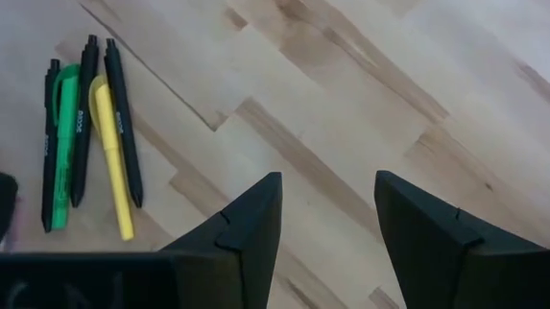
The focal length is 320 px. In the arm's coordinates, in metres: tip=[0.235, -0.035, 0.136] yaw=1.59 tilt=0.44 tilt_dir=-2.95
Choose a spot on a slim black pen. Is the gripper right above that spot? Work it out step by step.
Slim black pen: at (54, 68)
Spot straight below the gripper: (333, 171)
Error right in the image: about -0.236 m
Error up in the image: about 0.087 m
Image right, in the arm's axes = (cos(yaw), sin(yaw)) = (cos(1.59), sin(1.59)) = (-0.019, 1.000)
Image up, in the arm's axes = (-sin(yaw), cos(yaw)) = (-1.000, -0.019)
Move = error right * image right + error up * image up = -0.236 * (-0.019, 1.000) + 0.087 * (-1.000, -0.019) = (-0.083, -0.238) m
Goal = tip + move = (0.235, -0.035) + (-0.083, -0.238) = (0.152, -0.273) m
Distance to move = sqrt((-0.083)^2 + (-0.238)^2) = 0.252 m
Lined up (within 0.02 m)? 0.252 >= 0.02, so no
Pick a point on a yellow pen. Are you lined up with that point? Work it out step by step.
Yellow pen: at (101, 106)
Spot straight below the gripper: (333, 171)
Error right in the image: about -0.190 m
Error up in the image: about 0.053 m
Image right, in the arm's axes = (cos(yaw), sin(yaw)) = (cos(1.59), sin(1.59)) = (-0.019, 1.000)
Image up, in the arm's axes = (-sin(yaw), cos(yaw)) = (-1.000, -0.019)
Move = error right * image right + error up * image up = -0.190 * (-0.019, 1.000) + 0.053 * (-1.000, -0.019) = (-0.049, -0.191) m
Goal = tip + move = (0.235, -0.035) + (-0.049, -0.191) = (0.186, -0.226) m
Distance to move = sqrt((-0.049)^2 + (-0.191)^2) = 0.197 m
Lined up (within 0.02 m)? 0.197 >= 0.02, so no
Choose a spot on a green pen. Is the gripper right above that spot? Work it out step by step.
Green pen: at (64, 116)
Spot straight below the gripper: (333, 171)
Error right in the image: about -0.221 m
Error up in the image: about 0.044 m
Image right, in the arm's axes = (cos(yaw), sin(yaw)) = (cos(1.59), sin(1.59)) = (-0.019, 1.000)
Image up, in the arm's axes = (-sin(yaw), cos(yaw)) = (-1.000, -0.019)
Move = error right * image right + error up * image up = -0.221 * (-0.019, 1.000) + 0.044 * (-1.000, -0.019) = (-0.040, -0.222) m
Goal = tip + move = (0.235, -0.035) + (-0.040, -0.222) = (0.195, -0.257) m
Distance to move = sqrt((-0.040)^2 + (-0.222)^2) = 0.226 m
Lined up (within 0.02 m)? 0.226 >= 0.02, so no
